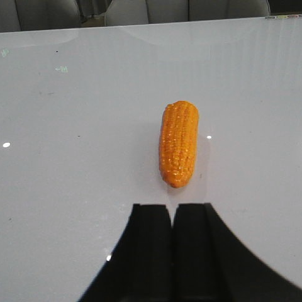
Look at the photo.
Ranking pixel column 245, row 150 and pixel column 174, row 241 by depth, the farther comes out as pixel column 245, row 150.
The whole corn located at column 178, row 143 has a depth from the camera of 0.330 meters.
Relative to the camera, pixel column 33, row 195 sits at a depth of 0.349 meters.
The camera sees pixel column 50, row 11 at a depth of 1.071 meters.
Comparing pixel column 260, row 130 and pixel column 36, row 233, the more distant object is pixel column 260, row 130.
